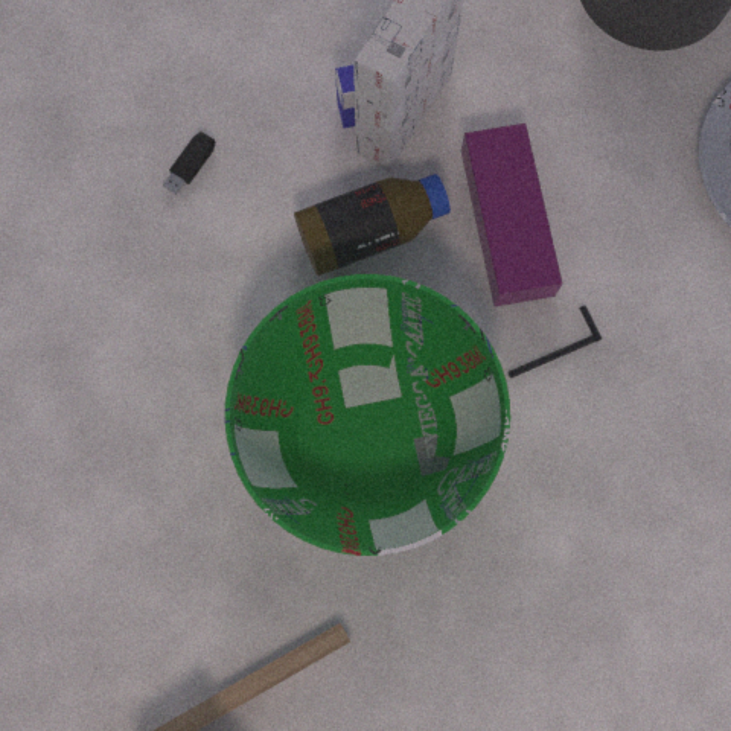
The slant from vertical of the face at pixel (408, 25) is 90 degrees.
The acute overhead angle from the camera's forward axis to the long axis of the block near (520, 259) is 10 degrees.
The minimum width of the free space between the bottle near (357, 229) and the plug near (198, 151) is 85 mm.
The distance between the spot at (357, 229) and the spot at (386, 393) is 116 mm.
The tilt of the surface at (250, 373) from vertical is 12 degrees.
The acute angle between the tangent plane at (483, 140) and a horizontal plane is 0 degrees.
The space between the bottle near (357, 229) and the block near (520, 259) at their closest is 21 mm.
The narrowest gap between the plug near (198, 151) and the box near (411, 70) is 105 mm.
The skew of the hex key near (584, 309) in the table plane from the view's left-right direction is 24 degrees.
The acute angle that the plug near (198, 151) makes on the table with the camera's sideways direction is 57 degrees.
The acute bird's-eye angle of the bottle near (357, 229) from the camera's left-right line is 22 degrees.
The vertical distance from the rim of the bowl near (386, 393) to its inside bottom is 88 mm.
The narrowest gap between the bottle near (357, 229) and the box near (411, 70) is 15 mm.
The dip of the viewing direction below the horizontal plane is 77 degrees.
